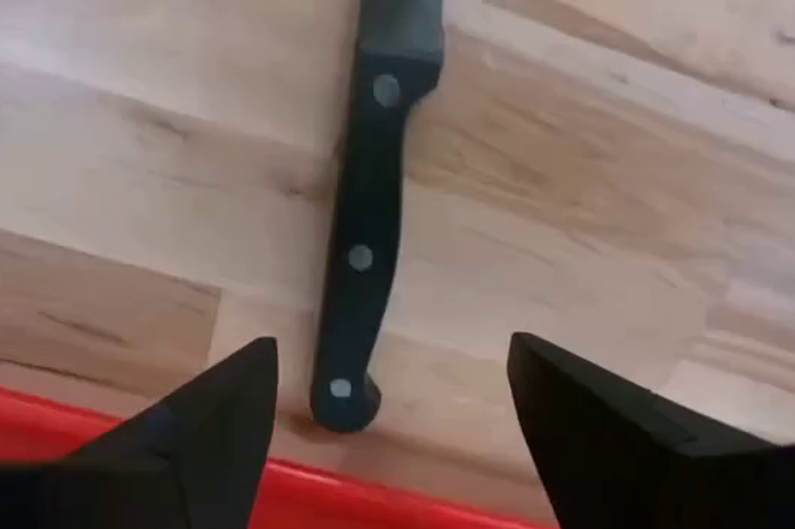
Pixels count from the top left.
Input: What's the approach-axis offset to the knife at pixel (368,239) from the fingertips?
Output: Ignoring sideways offset, the knife at pixel (368,239) is ahead of the fingertips along the approach axis by 2.1 centimeters.
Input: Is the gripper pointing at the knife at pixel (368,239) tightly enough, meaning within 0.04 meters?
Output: yep
